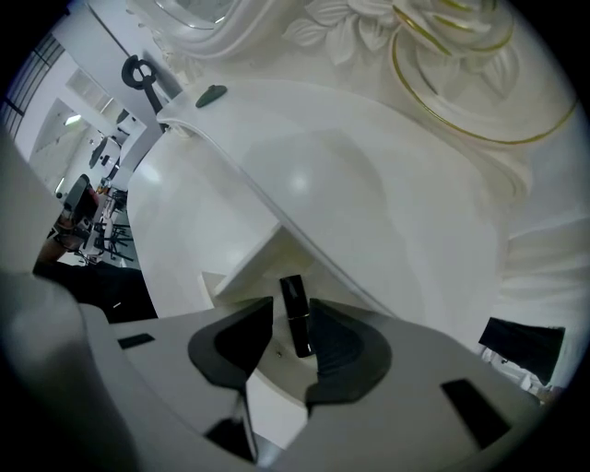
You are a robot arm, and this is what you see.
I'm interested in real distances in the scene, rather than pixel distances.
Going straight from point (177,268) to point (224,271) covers 4.4 inches.
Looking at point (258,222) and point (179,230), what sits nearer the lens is point (258,222).
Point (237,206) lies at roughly 7.9 inches from the camera.
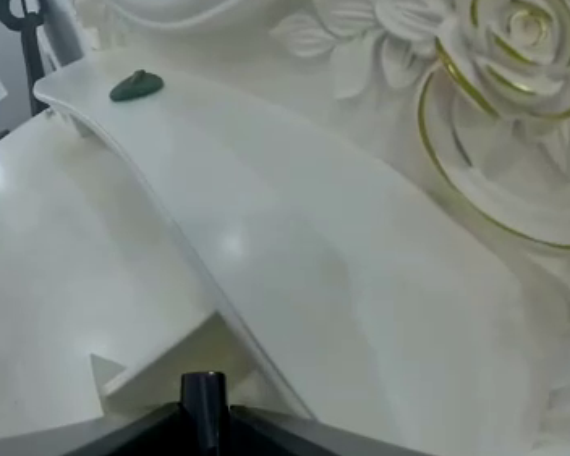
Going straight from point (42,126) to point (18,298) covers 16.6 inches.
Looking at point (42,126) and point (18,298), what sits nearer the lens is point (18,298).
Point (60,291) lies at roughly 6.6 inches from the camera.
